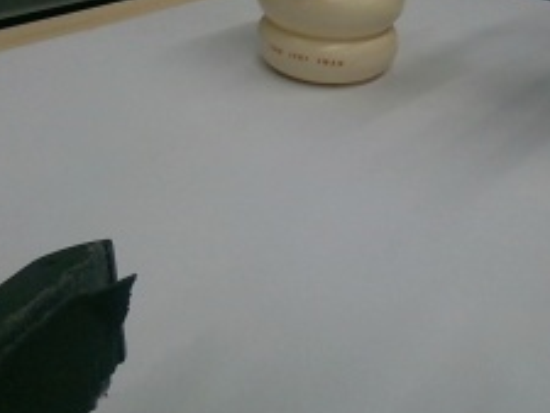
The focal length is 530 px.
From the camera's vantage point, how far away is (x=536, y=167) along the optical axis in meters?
0.302

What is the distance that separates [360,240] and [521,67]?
25.4 centimetres

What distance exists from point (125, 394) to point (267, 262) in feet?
0.267

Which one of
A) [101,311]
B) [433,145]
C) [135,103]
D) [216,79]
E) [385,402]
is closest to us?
[101,311]

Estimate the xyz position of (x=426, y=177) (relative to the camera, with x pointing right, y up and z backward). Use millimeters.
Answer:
(86, 17, -292)

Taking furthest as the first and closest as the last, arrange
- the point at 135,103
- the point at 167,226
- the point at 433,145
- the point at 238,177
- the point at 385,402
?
the point at 135,103 → the point at 433,145 → the point at 238,177 → the point at 167,226 → the point at 385,402

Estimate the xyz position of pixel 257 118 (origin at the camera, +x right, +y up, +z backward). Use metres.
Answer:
(-0.010, 0.055, -0.339)

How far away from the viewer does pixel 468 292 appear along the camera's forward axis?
0.227 m

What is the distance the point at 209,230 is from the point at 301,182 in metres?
0.061

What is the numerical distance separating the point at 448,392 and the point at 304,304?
0.068 meters

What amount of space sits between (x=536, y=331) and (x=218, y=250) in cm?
14.3

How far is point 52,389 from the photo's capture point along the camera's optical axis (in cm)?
6.9

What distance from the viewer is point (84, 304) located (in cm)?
7.5

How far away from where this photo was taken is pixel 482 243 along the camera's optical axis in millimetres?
251

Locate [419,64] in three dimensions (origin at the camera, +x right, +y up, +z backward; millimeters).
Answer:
(112, 110, -405)

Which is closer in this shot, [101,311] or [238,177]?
[101,311]

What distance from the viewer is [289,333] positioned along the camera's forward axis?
211 mm

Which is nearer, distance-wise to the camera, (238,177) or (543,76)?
(238,177)

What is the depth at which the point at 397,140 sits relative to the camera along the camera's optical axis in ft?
1.054

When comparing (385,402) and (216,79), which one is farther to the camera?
(216,79)

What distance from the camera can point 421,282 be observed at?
231 mm

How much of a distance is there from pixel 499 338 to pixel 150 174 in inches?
7.59

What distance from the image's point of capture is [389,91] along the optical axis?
0.369m
